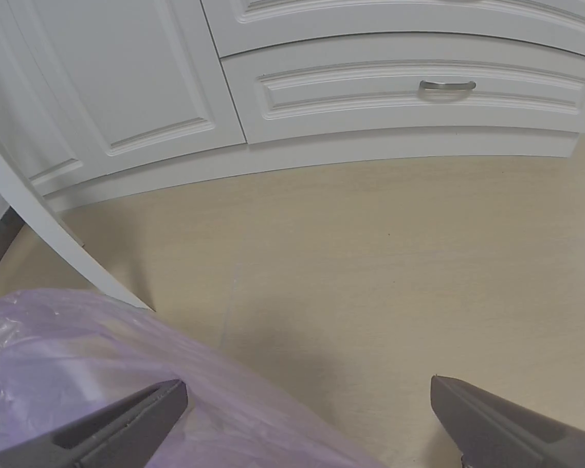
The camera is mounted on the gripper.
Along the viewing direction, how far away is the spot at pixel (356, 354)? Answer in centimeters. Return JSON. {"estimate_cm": 31.1}
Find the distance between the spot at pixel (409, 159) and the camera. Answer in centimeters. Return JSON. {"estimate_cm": 54.6}
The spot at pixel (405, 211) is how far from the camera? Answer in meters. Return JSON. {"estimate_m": 0.451}
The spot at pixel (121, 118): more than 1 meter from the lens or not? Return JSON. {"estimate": false}
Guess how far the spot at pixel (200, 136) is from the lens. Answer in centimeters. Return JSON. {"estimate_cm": 53.2}
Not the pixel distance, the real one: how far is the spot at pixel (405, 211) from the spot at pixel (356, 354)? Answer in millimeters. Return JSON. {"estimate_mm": 268}
